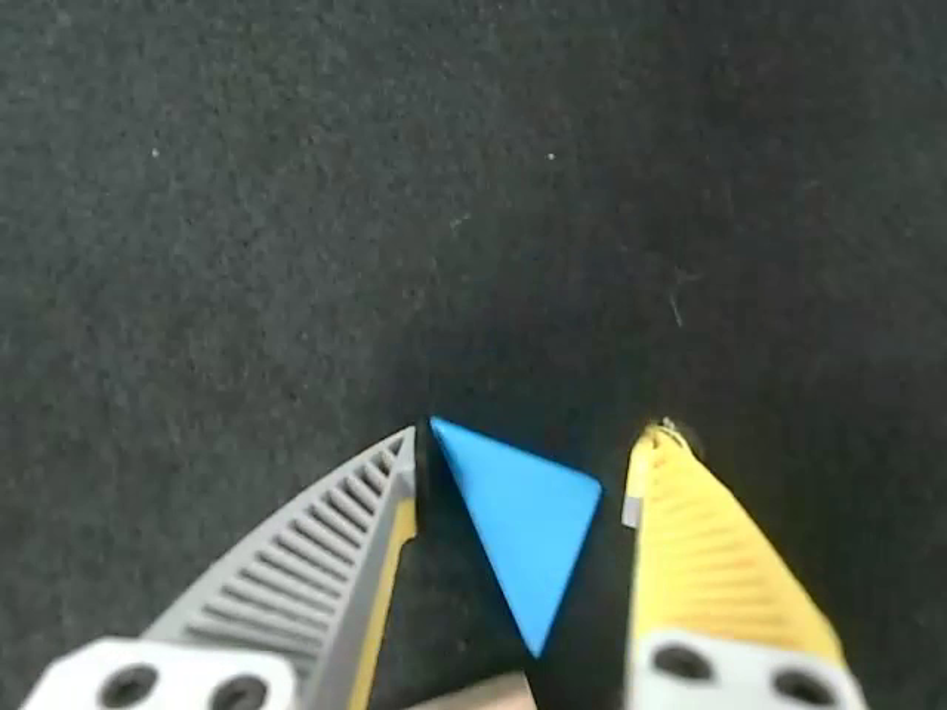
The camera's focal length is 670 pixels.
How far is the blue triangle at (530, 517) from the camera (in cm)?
12.6
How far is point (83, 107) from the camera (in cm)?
12.2
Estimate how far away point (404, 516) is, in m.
0.11
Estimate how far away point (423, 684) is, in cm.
13.1
